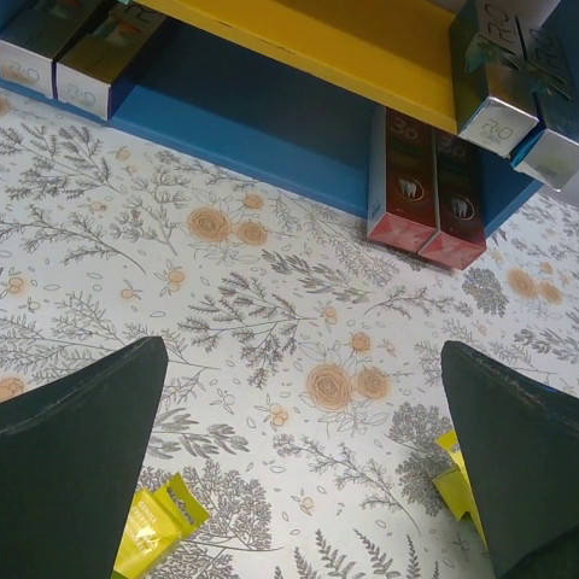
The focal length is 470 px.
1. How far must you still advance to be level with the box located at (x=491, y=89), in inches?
10.7
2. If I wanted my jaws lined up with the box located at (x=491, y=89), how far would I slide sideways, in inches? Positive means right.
5.6
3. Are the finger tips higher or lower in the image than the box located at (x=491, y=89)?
lower
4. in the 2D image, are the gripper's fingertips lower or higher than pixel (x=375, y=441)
higher
